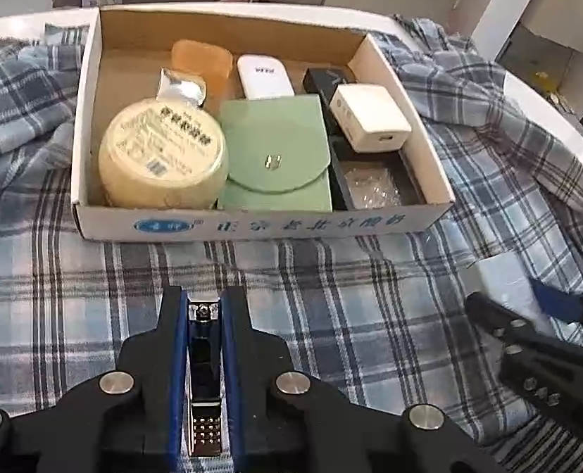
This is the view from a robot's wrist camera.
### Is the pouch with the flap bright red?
No, the pouch with the flap is green.

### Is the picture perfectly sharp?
No, it looks somewhat soft, and fine details are smeared.

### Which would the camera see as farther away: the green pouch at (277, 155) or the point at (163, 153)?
the green pouch

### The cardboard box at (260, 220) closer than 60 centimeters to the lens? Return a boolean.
true

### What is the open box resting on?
A plaid cloth

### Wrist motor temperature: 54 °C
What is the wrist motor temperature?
54 °C

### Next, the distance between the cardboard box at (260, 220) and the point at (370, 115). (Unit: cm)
12.3 centimeters

